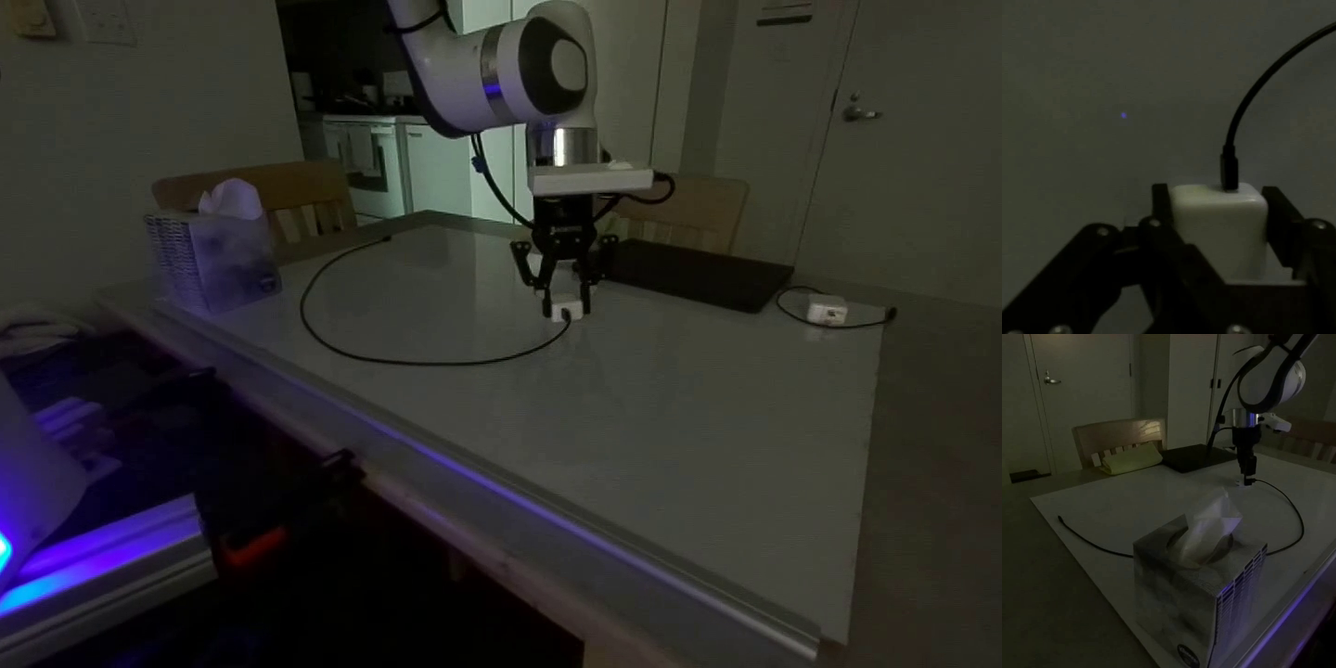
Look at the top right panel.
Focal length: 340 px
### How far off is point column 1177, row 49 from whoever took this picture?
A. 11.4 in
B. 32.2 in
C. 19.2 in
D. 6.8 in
D. 6.8 in

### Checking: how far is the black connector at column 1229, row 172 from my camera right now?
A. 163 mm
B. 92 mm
A. 163 mm

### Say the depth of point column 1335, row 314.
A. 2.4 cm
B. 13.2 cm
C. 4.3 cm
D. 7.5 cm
D. 7.5 cm

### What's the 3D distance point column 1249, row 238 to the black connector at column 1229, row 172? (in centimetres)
3.2 cm

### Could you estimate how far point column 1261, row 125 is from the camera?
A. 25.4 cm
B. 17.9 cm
B. 17.9 cm

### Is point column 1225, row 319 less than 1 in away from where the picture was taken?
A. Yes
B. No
B. No

